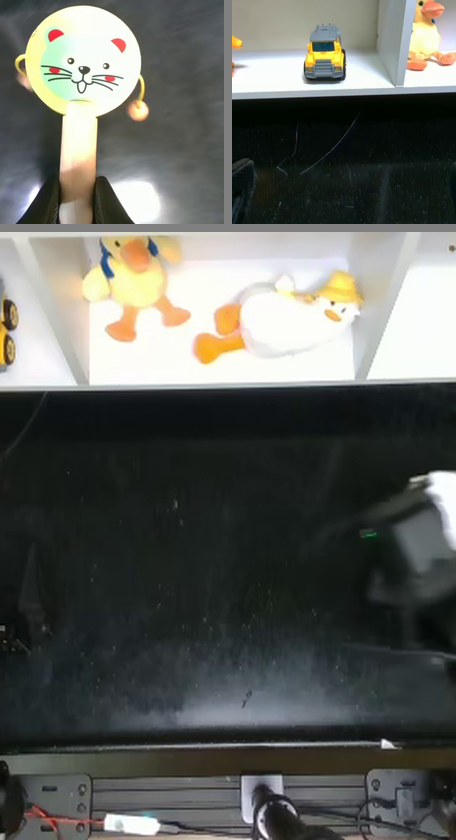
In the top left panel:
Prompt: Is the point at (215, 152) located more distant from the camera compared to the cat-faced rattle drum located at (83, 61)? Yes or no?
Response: yes

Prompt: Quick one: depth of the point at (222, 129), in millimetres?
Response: 225 mm

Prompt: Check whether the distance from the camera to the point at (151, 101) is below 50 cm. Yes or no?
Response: yes

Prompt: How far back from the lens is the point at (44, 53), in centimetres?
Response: 9.7 cm

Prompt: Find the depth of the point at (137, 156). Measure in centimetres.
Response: 20.6 cm

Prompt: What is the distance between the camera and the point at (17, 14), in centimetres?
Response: 20.2 cm

